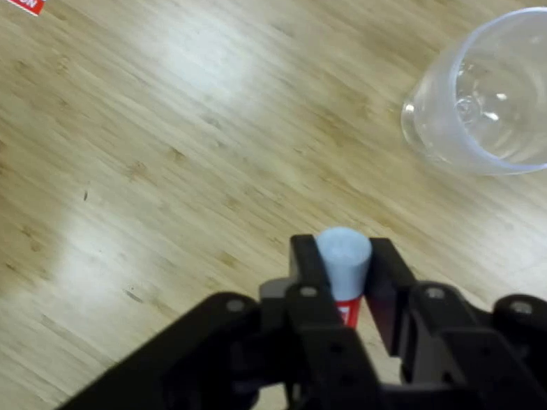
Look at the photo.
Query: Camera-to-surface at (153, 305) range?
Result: 411 millimetres
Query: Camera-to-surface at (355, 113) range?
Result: 393 millimetres
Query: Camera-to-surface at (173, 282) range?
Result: 408 millimetres
